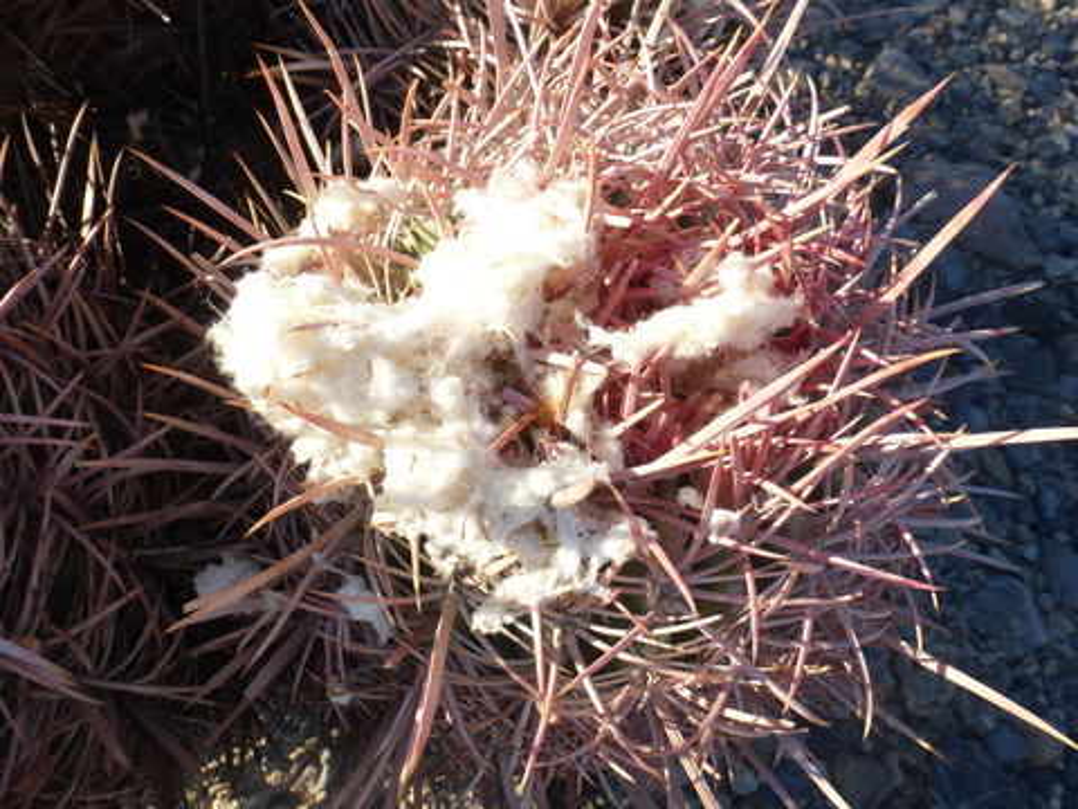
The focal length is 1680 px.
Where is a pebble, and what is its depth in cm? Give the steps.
Location: (1007, 616)
Edges: (980, 587), (1036, 648)
Span in the image = sqrt((1036 - 980)^2 + (648 - 587)^2) = 83 px
Physical span ≈ 2.6 cm
Depth = focal length * physical span / span in the image = 1680 * 2.6 / 83 = 52.6 cm
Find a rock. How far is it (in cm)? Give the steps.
Location: (987, 225)
Edges: (908, 160), (1038, 264)
Span in the image = sqrt((1038 - 908)^2 + (264 - 160)^2) = 166 px
Physical span ≈ 5.9 cm
Depth = focal length * physical span / span in the image = 1680 * 5.9 / 166 = 59.7 cm
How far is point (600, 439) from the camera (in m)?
0.307
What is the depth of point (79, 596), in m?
0.348
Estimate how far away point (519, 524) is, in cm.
30.7
